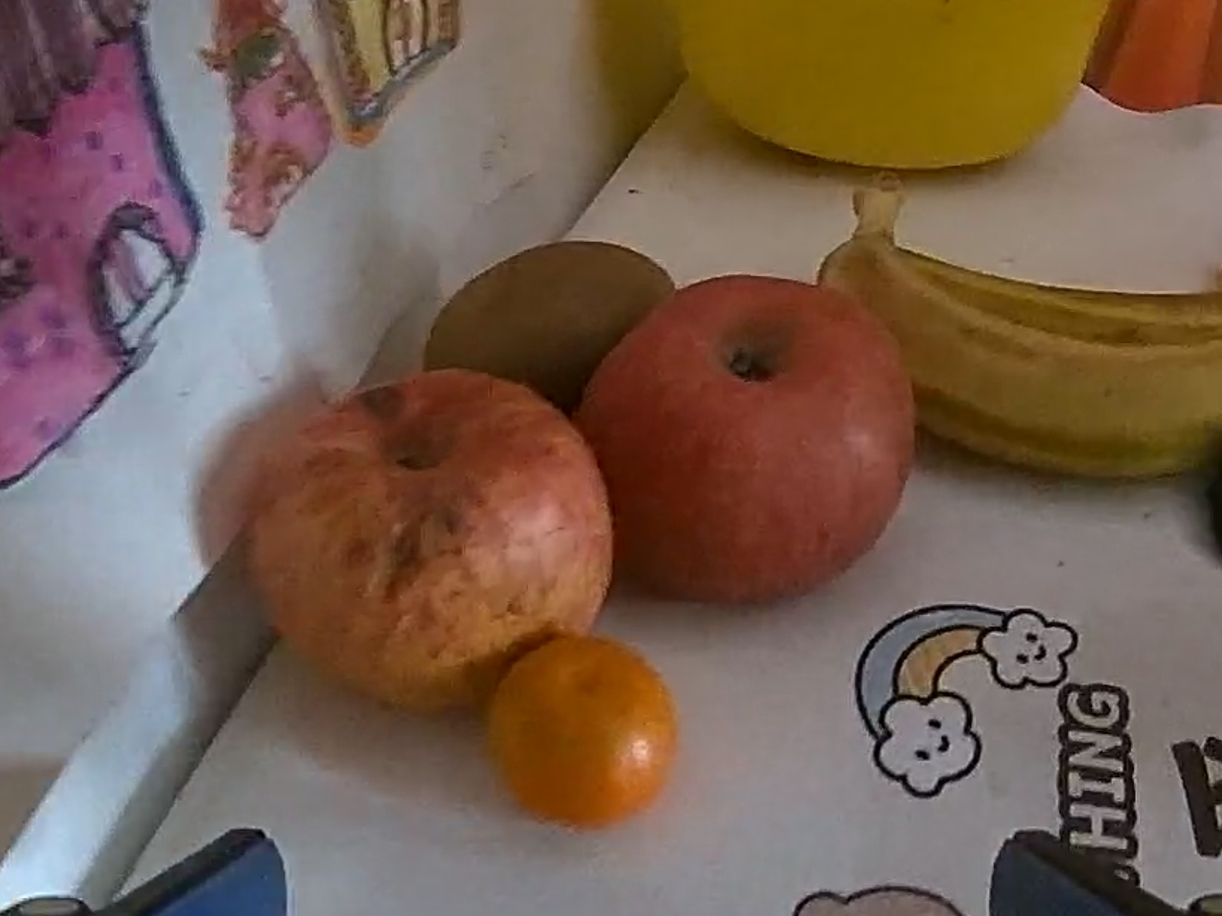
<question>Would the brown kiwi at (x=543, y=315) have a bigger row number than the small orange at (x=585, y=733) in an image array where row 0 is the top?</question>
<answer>No</answer>
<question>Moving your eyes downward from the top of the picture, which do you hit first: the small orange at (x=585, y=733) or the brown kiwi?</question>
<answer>The brown kiwi</answer>
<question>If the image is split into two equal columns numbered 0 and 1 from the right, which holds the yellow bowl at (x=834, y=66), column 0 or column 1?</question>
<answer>Column 0</answer>
